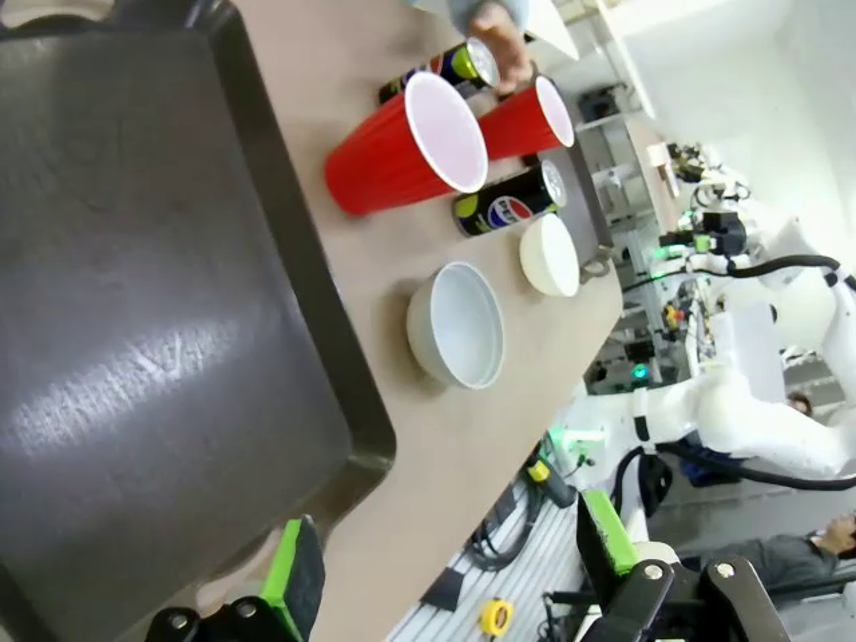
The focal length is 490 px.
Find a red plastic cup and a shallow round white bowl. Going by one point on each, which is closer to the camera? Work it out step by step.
Red plastic cup: at (388, 153), depth ≈ 32.2 cm
Shallow round white bowl: at (459, 325), depth ≈ 45.8 cm
Comparison: 32.2 < 45.8
Answer: red plastic cup
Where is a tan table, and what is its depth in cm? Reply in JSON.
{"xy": [447, 443], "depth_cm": 43.6}
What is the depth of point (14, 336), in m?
0.176
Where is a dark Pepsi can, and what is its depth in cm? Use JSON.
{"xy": [507, 205], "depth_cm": 48.1}
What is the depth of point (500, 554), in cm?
71.8
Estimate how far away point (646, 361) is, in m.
2.508
